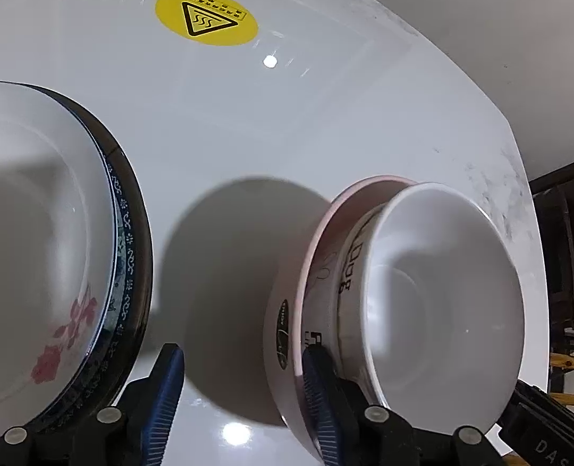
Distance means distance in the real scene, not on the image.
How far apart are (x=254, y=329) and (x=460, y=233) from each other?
0.126 meters

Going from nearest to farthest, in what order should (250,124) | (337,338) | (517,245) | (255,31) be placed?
(337,338), (250,124), (255,31), (517,245)

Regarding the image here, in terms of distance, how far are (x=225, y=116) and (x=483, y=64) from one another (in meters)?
1.433

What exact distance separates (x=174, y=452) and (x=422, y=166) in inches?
13.06

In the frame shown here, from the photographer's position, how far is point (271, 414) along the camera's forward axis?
165 mm

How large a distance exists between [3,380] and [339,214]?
0.551 feet

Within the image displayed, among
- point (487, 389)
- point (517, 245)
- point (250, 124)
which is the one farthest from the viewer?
point (517, 245)

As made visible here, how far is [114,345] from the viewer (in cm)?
11.6

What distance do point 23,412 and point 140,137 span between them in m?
0.161

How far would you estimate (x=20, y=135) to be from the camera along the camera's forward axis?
0.118 meters

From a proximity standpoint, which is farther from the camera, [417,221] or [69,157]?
[417,221]

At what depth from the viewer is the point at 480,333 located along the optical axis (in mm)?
155

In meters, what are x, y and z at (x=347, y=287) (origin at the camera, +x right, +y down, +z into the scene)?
(0.020, 0.018, 0.105)

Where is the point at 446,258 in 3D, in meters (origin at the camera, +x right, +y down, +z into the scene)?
(0.091, 0.012, 0.170)

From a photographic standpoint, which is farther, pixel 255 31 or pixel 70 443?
pixel 255 31

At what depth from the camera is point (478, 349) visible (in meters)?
0.153

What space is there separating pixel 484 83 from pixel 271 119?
1.476 metres

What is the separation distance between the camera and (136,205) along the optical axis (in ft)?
0.456

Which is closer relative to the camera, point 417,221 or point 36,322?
point 36,322

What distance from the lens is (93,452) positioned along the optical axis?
51 mm

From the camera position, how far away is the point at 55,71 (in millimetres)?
161

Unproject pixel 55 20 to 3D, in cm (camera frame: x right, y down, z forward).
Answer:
(-17.4, -18.0, 17.1)

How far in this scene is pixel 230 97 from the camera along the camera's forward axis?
0.223 m
